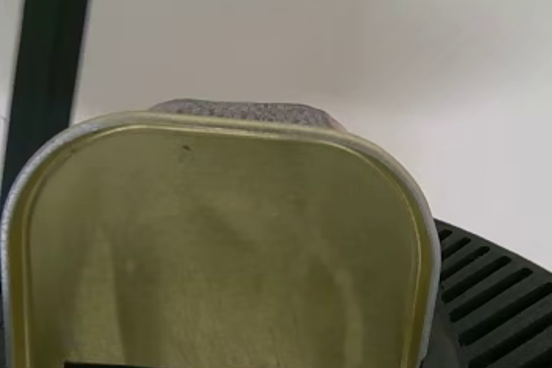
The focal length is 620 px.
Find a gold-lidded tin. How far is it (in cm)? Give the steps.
Pixel: (180, 248)
Opposite edges: (10, 336), (426, 336)
Size in the image = 426 − 10 = 416 px
True size ≈ 5.5 cm
Depth = focal length × true size ÷ size in the image = 620 × 5.5 ÷ 416 = 8.2 cm
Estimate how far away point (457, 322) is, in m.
0.086
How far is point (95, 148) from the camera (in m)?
0.077
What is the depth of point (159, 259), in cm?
8.0
